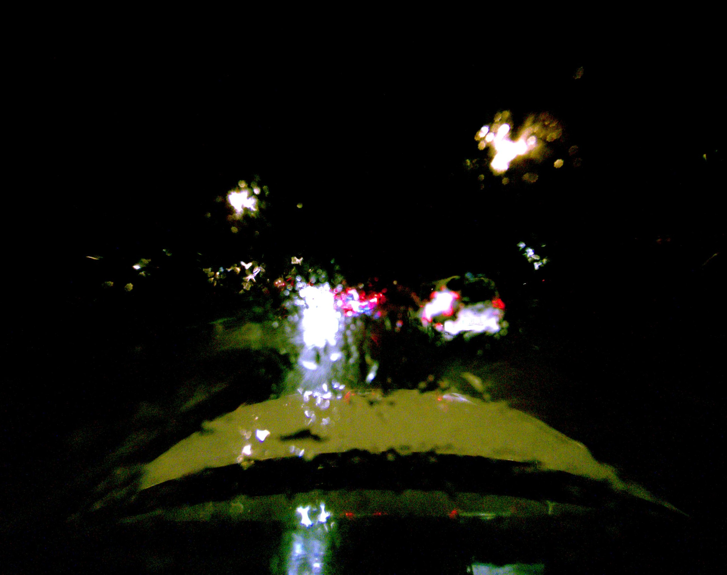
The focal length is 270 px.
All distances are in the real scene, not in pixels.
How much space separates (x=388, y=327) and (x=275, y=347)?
5835mm

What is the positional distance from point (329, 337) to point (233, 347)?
317 centimetres

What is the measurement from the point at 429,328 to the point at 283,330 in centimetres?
723

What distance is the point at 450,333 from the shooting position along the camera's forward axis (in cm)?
632

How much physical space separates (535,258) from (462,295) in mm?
66266

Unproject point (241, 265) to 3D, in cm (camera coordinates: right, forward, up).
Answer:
(-1367, 2927, 213)

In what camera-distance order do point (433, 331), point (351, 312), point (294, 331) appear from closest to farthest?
point (433, 331) → point (294, 331) → point (351, 312)

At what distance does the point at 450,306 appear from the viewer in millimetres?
6364

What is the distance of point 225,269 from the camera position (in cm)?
1929

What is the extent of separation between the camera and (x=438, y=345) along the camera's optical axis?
6331 mm

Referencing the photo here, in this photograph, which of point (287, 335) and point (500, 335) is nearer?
point (500, 335)

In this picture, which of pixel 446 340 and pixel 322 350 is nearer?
pixel 446 340

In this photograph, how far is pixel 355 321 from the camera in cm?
1250

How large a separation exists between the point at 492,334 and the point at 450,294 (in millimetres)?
1286

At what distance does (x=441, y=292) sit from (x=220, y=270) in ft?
55.9

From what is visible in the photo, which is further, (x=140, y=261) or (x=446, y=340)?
(x=140, y=261)

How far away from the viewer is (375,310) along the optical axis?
12.6 meters

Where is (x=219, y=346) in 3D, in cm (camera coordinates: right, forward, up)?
(-479, 874, -191)

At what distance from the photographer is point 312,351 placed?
7403mm

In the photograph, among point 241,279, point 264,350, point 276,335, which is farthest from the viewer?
point 241,279

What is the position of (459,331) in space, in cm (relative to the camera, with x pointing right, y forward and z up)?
(211, 631, -104)

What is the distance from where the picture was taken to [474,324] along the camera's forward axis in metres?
6.34

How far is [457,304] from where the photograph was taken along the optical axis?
632 centimetres
